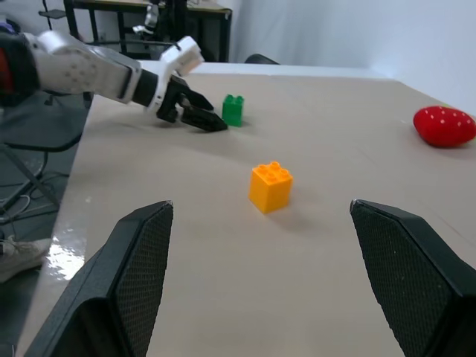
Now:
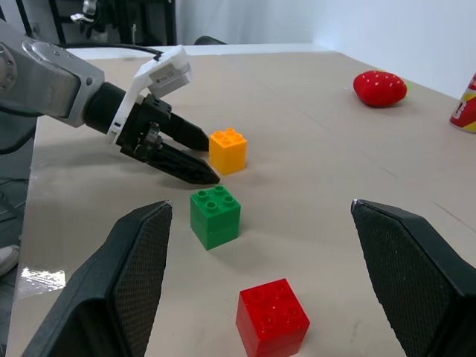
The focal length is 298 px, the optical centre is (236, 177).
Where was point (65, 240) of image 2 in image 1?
hidden
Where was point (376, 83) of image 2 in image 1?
[442, 121]
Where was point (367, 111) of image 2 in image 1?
[428, 150]
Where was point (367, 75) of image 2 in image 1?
[431, 110]
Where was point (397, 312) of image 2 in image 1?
on the gripper
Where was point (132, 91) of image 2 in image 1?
moved
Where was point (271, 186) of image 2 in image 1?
[313, 230]
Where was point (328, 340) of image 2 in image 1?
out of view
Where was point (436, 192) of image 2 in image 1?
out of view
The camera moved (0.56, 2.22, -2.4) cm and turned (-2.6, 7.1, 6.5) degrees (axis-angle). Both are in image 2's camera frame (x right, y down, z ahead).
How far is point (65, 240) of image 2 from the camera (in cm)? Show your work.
In image 1: hidden, so can't triangulate
Depth by eye: about 23.9 cm
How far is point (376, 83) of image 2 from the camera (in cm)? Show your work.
In image 1: (442, 121)
Lens distortion: small
With the camera's turn undone = (442, 121) rotated by (2.6, -7.1, -6.5) degrees = (386, 92)
Parallax in x = 386 - 376 = 10 px
Pixels from centre = 386 - 236 = 150 px
Depth = (focal length * move right - pixels from centre * move ahead) / parallax = (298 * 0.56 - 150 * (-2.4)) / 10 = (166.88 - (-360)) / 10 = 526.88 / 10 = 52.7 cm
